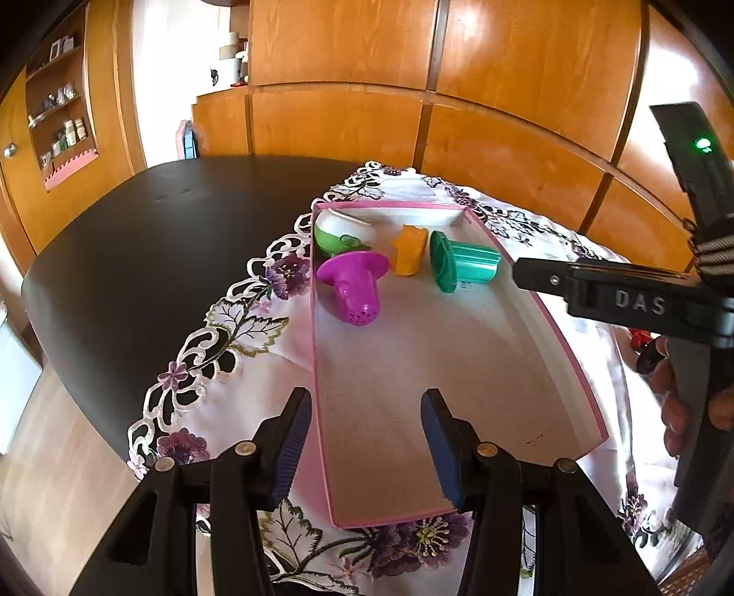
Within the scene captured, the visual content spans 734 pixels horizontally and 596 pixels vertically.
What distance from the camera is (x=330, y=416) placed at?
0.167 meters

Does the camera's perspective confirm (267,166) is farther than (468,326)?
Yes

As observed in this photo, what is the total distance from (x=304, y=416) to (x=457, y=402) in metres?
0.119

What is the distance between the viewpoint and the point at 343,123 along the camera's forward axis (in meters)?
0.455

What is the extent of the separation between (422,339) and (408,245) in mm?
91

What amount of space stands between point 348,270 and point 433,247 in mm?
100

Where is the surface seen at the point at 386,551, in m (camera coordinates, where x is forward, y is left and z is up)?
(0.119, -0.012, -0.130)

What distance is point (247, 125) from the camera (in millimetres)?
494

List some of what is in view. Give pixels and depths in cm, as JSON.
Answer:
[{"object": "dark matt tabletop", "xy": [160, 239], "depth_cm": 29.8}, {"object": "tray", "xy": [565, 351], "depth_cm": 18.1}]

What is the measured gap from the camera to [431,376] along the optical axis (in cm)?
19.2

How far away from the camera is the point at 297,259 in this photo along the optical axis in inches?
10.65

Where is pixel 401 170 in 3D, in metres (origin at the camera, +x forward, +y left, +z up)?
(0.449, -0.064, 0.268)

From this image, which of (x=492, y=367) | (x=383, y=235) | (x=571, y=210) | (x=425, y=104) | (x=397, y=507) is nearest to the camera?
(x=397, y=507)

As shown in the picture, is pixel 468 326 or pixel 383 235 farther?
pixel 383 235

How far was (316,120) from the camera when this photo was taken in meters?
0.461

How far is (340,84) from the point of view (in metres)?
0.394

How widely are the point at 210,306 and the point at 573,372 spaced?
30.7cm

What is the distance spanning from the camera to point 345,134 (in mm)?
473
